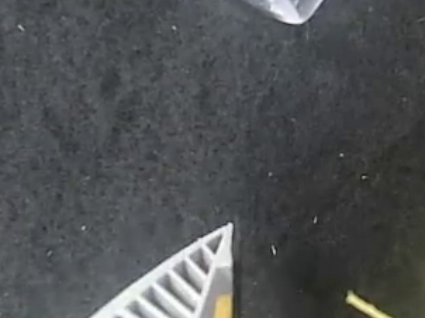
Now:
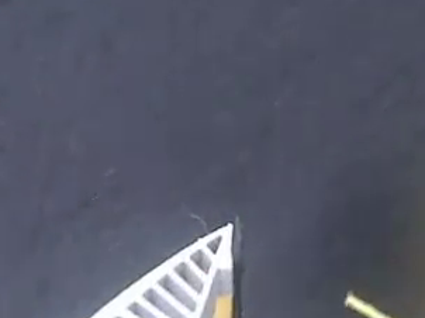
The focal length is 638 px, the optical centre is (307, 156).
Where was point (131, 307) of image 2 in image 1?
on the gripper
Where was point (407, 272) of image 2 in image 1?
[191, 94]
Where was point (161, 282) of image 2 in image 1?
on the gripper
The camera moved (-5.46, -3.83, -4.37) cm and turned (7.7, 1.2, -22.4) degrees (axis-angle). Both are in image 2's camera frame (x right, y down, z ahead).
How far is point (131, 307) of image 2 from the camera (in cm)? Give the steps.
In image 1: it moves with the camera, so can't triangulate
Estimated depth ≈ 10.3 cm
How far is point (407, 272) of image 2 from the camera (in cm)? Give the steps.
In image 1: (191, 94)
Lens distortion: small
Without the rotation = (191, 94) rotated by (-7.7, -1.2, 22.4) degrees = (194, 136)
Parallax in x = 194 − 407 = -213 px
Pixels from centre = 194 − 307 = -113 px
Depth = (focal length × move right − pixels from centre × move ahead) / parallax = (638 × (-5.46) − (-113) × (-4.37)) / (-213) = (-3483.48 − 493.81) / (-213) = -3977.29 / (-213) = 18.7 cm
